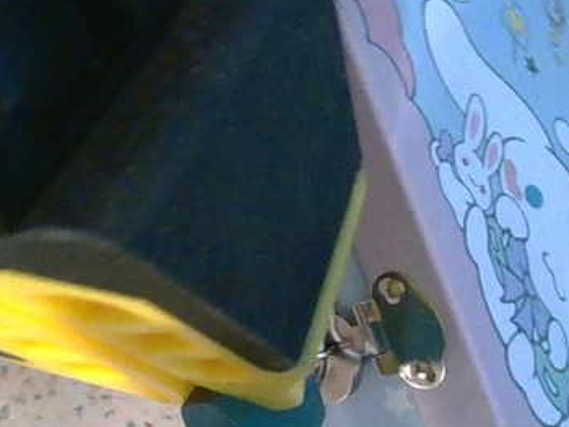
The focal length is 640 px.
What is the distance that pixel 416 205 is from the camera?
0.126 meters

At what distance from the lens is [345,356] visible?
4.68 inches

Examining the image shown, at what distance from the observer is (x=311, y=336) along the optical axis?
0.233 ft

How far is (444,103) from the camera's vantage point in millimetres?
144

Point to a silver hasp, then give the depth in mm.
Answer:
(400, 332), 122 mm

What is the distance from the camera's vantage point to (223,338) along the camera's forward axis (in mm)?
62

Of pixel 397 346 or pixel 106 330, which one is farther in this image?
pixel 397 346

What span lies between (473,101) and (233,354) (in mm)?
105

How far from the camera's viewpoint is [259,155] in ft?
0.211

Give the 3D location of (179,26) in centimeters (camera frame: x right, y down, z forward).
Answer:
(-1.1, -1.9, 6.5)

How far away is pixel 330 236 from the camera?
3.05 inches

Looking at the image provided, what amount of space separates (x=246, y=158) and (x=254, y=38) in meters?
0.012

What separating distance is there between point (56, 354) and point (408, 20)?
0.342 ft

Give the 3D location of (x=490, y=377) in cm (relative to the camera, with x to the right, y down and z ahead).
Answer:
(3.8, 3.1, 12.3)

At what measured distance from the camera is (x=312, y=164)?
0.242ft

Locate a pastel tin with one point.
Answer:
(516, 198)

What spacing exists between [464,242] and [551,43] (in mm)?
85

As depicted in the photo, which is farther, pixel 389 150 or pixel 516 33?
pixel 516 33

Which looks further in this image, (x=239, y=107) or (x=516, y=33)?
(x=516, y=33)
